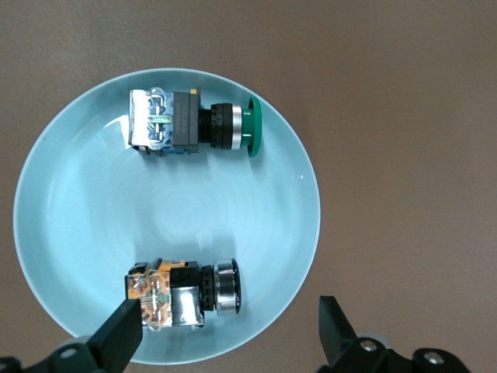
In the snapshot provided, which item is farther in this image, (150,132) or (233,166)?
(233,166)

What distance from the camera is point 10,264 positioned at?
183 mm

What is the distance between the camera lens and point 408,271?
0.797ft

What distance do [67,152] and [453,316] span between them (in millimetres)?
320

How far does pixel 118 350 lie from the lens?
4.88 inches

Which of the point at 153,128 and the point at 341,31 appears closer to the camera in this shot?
the point at 153,128

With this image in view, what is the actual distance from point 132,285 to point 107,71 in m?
0.137

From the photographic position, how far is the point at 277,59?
221 mm

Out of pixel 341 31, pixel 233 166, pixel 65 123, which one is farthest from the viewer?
pixel 341 31

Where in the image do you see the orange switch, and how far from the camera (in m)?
(182, 294), 0.177 m

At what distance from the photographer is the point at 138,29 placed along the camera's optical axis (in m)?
0.201

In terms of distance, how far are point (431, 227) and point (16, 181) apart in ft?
0.995

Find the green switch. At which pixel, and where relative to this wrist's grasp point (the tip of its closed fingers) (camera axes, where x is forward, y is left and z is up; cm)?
[195,123], offset (1.5, 2.3, 10.2)

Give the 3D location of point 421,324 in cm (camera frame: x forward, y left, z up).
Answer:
(24.5, -14.0, -11.0)

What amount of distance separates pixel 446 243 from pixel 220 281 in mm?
195

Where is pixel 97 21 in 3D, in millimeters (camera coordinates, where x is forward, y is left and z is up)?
(195, 101, 110)

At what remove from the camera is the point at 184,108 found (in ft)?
0.587

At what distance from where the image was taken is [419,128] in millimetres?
247

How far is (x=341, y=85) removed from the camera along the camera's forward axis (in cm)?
23.2

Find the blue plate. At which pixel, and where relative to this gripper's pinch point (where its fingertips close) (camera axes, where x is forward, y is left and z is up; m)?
(71, 218), offset (0.024, 0.103, 0.044)
